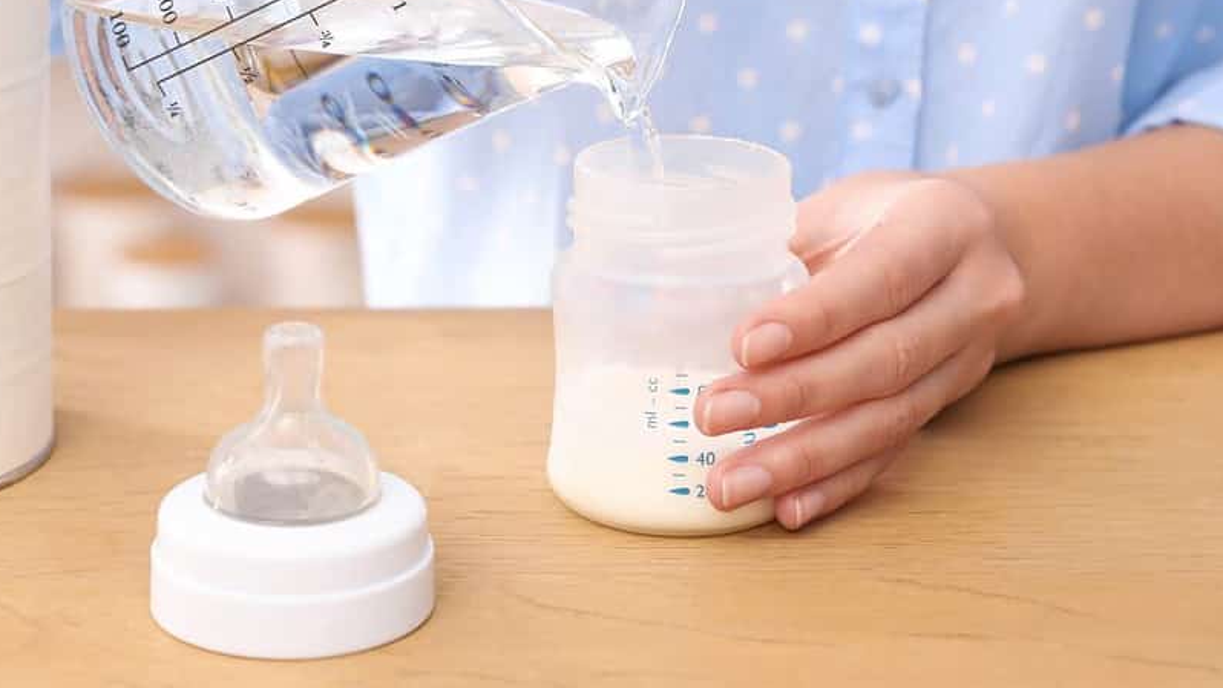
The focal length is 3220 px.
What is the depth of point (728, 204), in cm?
86.6
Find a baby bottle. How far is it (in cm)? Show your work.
Pixel: (659, 322)
Endpoints: (622, 529), (693, 140)
Apparent span = √((693 − 622)² + (529 − 140)²) = 395 px
Actual span ≈ 10.7 cm
Depth = focal length × actual span / apparent span = 3220 × 10.7 / 395 = 87.2 cm
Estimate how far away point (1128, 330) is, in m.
1.014
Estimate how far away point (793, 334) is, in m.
0.868
